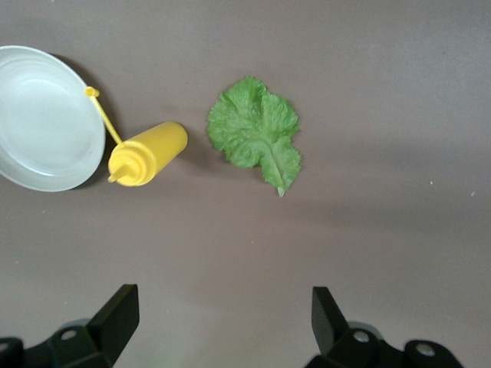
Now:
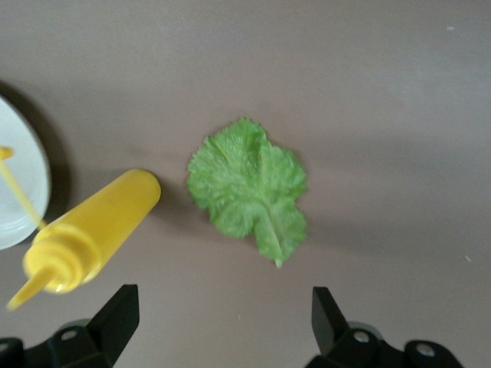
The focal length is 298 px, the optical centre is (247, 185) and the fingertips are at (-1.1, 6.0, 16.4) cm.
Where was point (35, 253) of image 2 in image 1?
[117, 157]
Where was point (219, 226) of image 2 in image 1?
[233, 161]
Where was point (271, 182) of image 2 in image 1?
[271, 124]
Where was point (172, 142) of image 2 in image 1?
[195, 99]
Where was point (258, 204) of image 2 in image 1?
[262, 142]
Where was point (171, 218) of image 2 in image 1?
[195, 160]
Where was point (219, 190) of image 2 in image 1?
[232, 134]
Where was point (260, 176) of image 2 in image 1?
[263, 121]
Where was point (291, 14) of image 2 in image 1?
out of view
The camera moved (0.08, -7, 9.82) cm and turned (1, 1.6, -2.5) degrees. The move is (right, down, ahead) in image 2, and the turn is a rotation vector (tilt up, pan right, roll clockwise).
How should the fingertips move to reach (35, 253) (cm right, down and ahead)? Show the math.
In image 1: (117, 157)
Lens distortion: small
Corrected for the turn = (117, 157) rotated by (-1, -1.6, 2.5) degrees = (108, 156)
Parallax in y = 156 - 253 = -97 px
Pixels from centre = 156 - 185 = -29 px
Depth = (focal length × move down - pixels from centre × move ahead) / parallax = (298 × (-7) - (-29) × 9.82) / (-97) = (-2086 - (-284.78)) / (-97) = -1801.22 / (-97) = 18.6 cm
Right of the camera ≈ -13.4 cm
Down from the camera ≈ 4.3 cm
Offset = (right, down, depth) - fingertips = (-13.4, 4.3, 18.6) - (-1.1, 6.0, 16.4) = (-12.3, -1.7, 2.2) cm
Between the fingers? no
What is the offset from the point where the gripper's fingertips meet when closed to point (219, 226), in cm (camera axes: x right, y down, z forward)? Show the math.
In image 1: (233, 161)
Lens distortion: small
Corrected for the turn = (233, 161) rotated by (-1, -1.6, 2.5) degrees = (226, 165)
Parallax in y = 165 - 226 = -61 px
Pixels from centre = 165 - 185 = -20 px
Depth = (focal length × move down - pixels from centre × move ahead) / parallax = (298 × (-7) - (-20) × 9.82) / (-61) = (-2086 - (-196.4)) / (-61) = -1889.6 / (-61) = 31.0 cm
Right of the camera = (x - centre x) × depth / focal length = (219 - 247) × 31.0 / 298 = -2.9 cm
Down from the camera = (y - centre y) × depth / focal length = (226 - 185) × 31.0 / 298 = 4.3 cm
Offset = (right, down, depth) - fingertips = (-2.9, 4.3, 31.0) - (-1.1, 6.0, 16.4) = (-1.8, -1.7, 14.6) cm
Between the fingers? no
